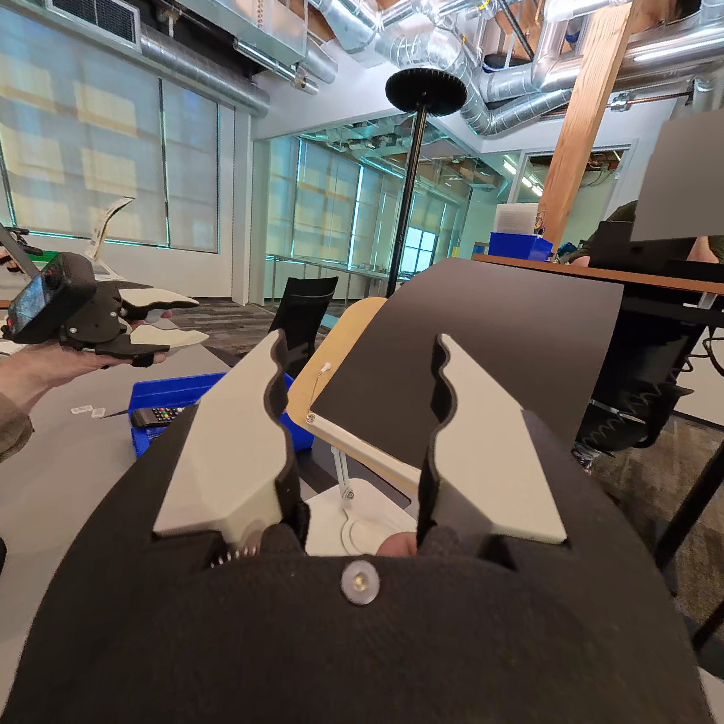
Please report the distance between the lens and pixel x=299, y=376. 46.7 cm.
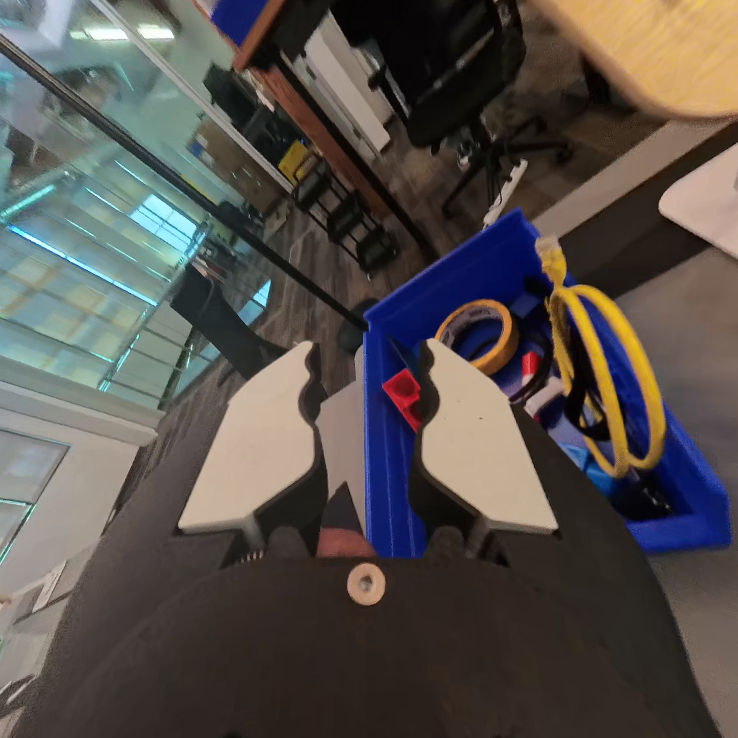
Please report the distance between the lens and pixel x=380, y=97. 331.7 cm.
